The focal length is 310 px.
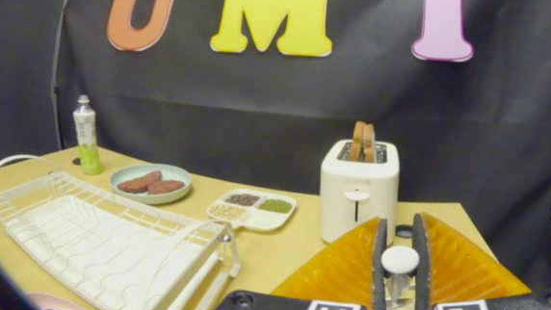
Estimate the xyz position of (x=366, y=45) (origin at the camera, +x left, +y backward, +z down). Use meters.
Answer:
(-0.218, -0.709, -0.314)

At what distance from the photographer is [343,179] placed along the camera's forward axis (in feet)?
1.451

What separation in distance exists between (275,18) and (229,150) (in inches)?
16.74

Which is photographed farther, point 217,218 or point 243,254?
point 217,218

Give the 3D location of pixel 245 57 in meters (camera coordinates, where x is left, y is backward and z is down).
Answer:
(0.095, -0.805, -0.290)

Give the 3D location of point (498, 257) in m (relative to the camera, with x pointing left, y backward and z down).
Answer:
(-0.640, -0.751, 0.419)

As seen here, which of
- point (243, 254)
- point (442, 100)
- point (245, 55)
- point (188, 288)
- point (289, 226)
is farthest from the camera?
point (245, 55)

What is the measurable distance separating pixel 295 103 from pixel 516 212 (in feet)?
2.405

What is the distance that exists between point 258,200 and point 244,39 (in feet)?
1.562

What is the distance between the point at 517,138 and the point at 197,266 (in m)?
0.817

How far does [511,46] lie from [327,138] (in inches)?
23.00

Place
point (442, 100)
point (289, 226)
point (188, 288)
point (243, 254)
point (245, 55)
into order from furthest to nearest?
point (245, 55) → point (442, 100) → point (289, 226) → point (243, 254) → point (188, 288)

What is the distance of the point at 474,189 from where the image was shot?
714 mm

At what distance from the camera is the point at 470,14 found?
600 millimetres

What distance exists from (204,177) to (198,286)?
48.3cm

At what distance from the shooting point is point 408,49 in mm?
679

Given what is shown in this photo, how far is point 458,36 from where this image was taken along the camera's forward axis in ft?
2.067

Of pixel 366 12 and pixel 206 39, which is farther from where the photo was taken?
pixel 206 39

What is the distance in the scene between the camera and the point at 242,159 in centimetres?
87.0

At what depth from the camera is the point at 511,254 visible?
728 mm

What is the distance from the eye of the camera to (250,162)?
2.836ft

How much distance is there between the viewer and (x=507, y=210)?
691 millimetres
